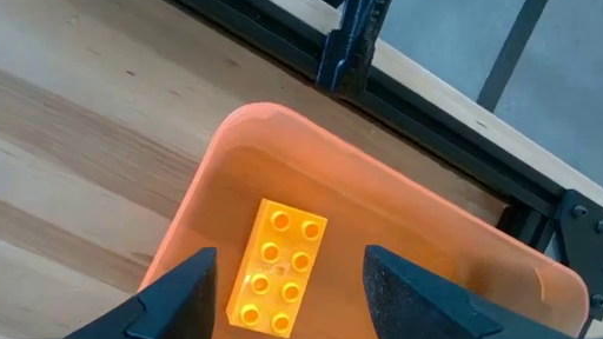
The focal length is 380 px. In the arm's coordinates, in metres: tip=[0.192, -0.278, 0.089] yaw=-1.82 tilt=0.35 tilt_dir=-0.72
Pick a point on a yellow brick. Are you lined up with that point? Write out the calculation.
Yellow brick: pixel (289, 230)
Spot straight below the gripper: (250, 224)
Offset right in the picture ≈ 0.017 m
Offset up in the picture ≈ -0.002 m
Picture right, in the arm's axes = (cos(yaw), sin(yaw)) = (cos(-1.82), sin(-1.82)) = (-0.247, -0.969)
Picture up, in the arm's axes = (-sin(yaw), cos(yaw)) = (0.969, -0.247)
Move = offset right × picture right + offset up × picture up = 0.017 × (-0.247, -0.969) + (-0.002) × (0.969, -0.247) = (-0.006, -0.016) m
Goal = tip + move = (0.192, -0.278) + (-0.006, -0.016) = (0.186, -0.294) m
Distance to move = √((-0.006)² + (-0.016)²) = 0.017 m
Lined up (within 0.02 m)? 0.017 < 0.02, so yes
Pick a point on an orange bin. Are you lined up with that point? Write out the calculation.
Orange bin: pixel (276, 159)
Spot straight below the gripper: (250, 224)
Offset right in the picture ≈ 0.015 m
Offset up in the picture ≈ 0.034 m
Picture right, in the arm's axes = (cos(yaw), sin(yaw)) = (cos(-1.82), sin(-1.82)) = (-0.247, -0.969)
Picture up, in the arm's axes = (-sin(yaw), cos(yaw)) = (0.969, -0.247)
Move = offset right × picture right + offset up × picture up = 0.015 × (-0.247, -0.969) + 0.034 × (0.969, -0.247) = (0.029, -0.023) m
Goal = tip + move = (0.192, -0.278) + (0.029, -0.023) = (0.221, -0.301) m
Distance to move = √(0.029² + (-0.023)²) = 0.037 m
Lined up (within 0.02 m)? 0.037 ≥ 0.02, so no
